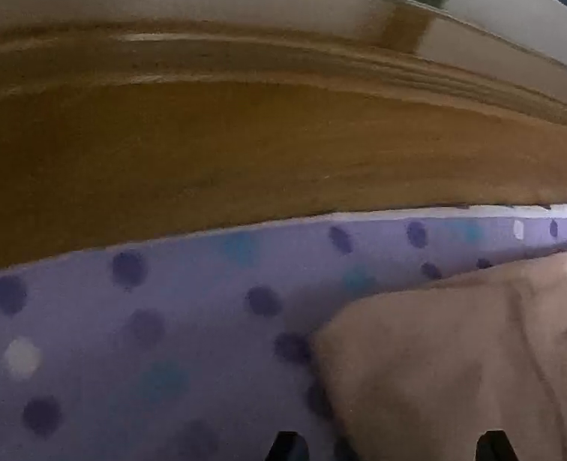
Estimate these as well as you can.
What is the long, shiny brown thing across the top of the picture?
It looks like a piece of wood with a molded edge, perhaps part of a bed frame.
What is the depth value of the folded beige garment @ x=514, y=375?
163 mm
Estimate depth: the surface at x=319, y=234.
193 mm
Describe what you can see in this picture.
A pinkish-beige piece of cloth lies on a purple polka-dot fabric beside a brown wooden panel, with two dark gripper tips at the bottom edge.
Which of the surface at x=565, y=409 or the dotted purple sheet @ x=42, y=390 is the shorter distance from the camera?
The dotted purple sheet @ x=42, y=390
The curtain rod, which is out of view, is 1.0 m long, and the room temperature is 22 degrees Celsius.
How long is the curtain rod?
The curtain rod is 1.0 m long.
